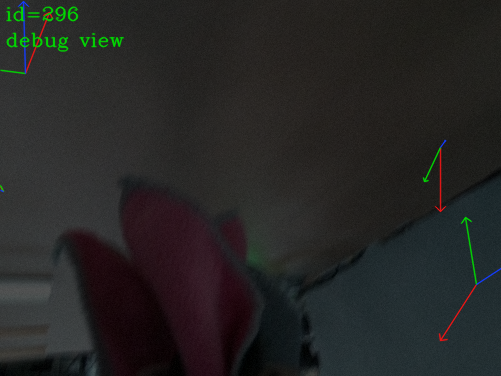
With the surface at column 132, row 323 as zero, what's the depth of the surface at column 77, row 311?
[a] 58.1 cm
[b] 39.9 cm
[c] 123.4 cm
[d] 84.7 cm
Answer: [d] 84.7 cm
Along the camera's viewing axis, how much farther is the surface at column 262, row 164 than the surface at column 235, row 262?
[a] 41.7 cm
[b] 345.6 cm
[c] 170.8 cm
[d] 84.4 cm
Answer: [a] 41.7 cm
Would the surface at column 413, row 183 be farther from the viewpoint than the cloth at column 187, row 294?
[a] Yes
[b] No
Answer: [a] Yes
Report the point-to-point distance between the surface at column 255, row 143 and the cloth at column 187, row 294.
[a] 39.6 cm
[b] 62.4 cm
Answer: [a] 39.6 cm
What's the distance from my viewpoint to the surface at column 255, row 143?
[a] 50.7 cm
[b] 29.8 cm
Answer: [a] 50.7 cm
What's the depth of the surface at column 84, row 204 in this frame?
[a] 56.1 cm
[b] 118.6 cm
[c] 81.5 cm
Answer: [a] 56.1 cm
